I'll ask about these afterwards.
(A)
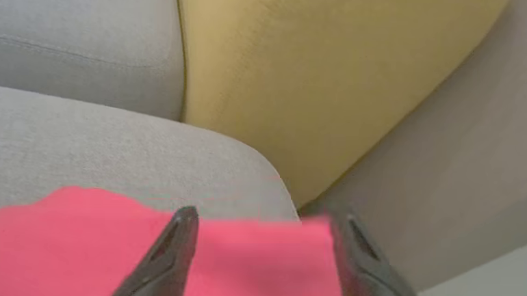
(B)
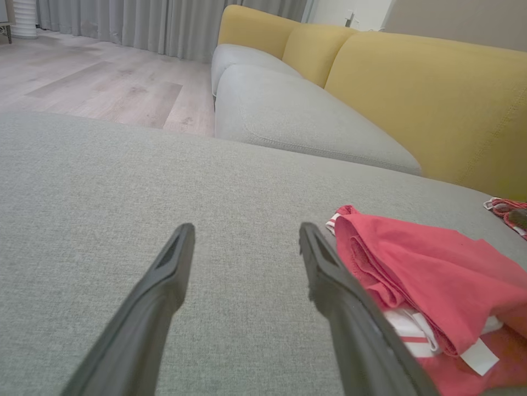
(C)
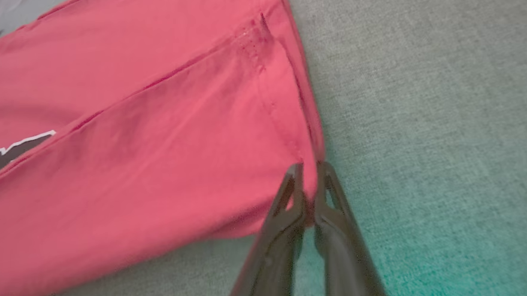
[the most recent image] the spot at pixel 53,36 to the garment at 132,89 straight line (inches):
4.9
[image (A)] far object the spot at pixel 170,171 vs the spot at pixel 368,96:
spot at pixel 368,96
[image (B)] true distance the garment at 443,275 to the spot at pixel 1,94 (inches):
73.2
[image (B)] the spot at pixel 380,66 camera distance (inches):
45.3
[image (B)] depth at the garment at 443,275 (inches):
8.4
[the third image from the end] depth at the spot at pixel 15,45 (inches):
14.7
